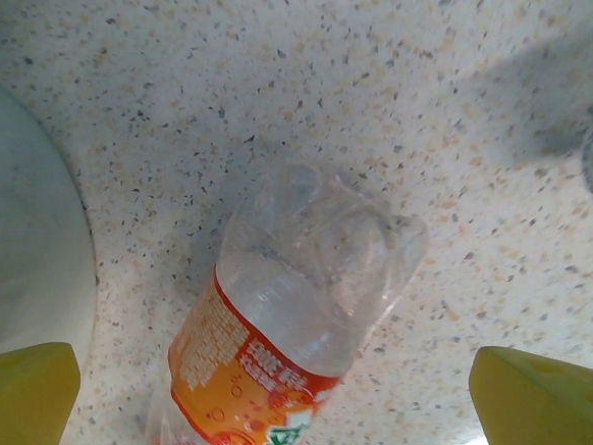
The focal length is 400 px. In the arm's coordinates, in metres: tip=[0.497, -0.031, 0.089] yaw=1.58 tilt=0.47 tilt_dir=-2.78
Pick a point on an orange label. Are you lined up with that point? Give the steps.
Orange label: at (236, 376)
Where the gripper would land: (282, 343)
Error right in the image ~ -0.014 m
Error up in the image ~ -0.012 m
Image right, in the arm's axes = (cos(yaw), sin(yaw)) = (cos(1.58), sin(1.58)) = (-0.009, 1.000)
Image up, in the arm's axes = (-sin(yaw), cos(yaw)) = (-1.000, -0.009)
Move = error right * image right + error up * image up = -0.014 * (-0.009, 1.000) + (-0.012) * (-1.000, -0.009) = (0.012, -0.014) m
Goal = tip + move = (0.497, -0.031) + (0.012, -0.014) = (0.509, -0.045) m
Distance to move = sqrt(0.012**2 + (-0.014)**2) = 0.018 m
Lined up (within 0.02 m)? 0.018 < 0.02, so yes
